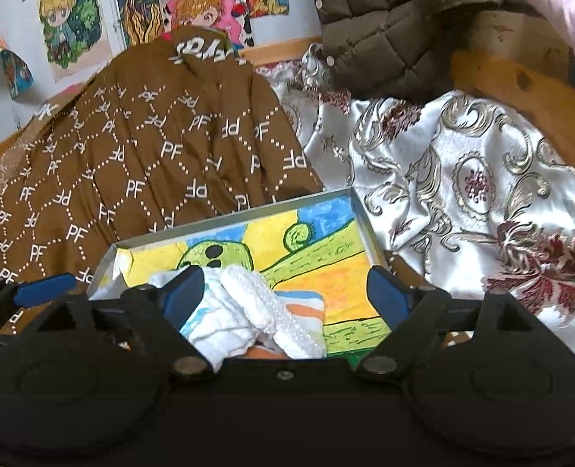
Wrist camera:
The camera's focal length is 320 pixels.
[request] How far does the surface at (x=171, y=358) sit from the surface at (x=145, y=222)?
[reply] 37.1 cm.
[request] How far off is the surface at (x=459, y=459) from the surface at (x=421, y=313)?
[reply] 4.9 cm.
[request] Of the surface at (x=101, y=248) and the surface at (x=190, y=453), which has the smaller depth?
[reply] The surface at (x=190, y=453).
